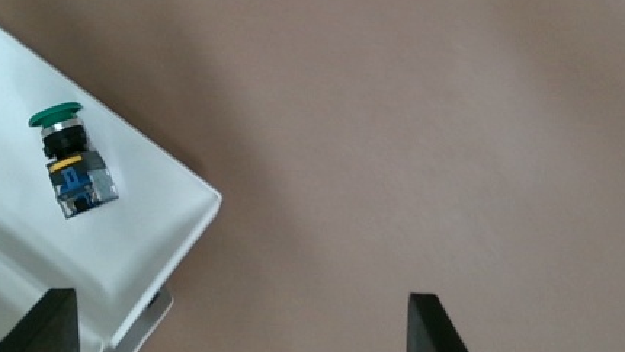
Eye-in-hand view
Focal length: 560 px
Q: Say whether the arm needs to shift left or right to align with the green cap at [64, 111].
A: left
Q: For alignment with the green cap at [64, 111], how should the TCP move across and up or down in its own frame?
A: left: 0.142 metres, then up: 0.027 metres
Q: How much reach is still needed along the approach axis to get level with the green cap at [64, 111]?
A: roughly 0.236 metres
